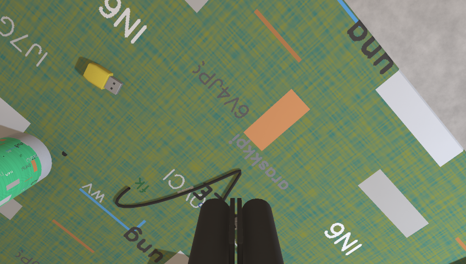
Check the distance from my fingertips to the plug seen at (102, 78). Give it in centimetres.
20.1 centimetres

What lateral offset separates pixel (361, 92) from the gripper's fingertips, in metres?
right by 0.111 metres

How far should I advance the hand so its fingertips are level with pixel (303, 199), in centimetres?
16.4 centimetres

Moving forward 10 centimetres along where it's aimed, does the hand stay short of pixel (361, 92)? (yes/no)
yes

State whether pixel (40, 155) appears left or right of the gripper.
left

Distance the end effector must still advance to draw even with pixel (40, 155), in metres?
0.161 metres

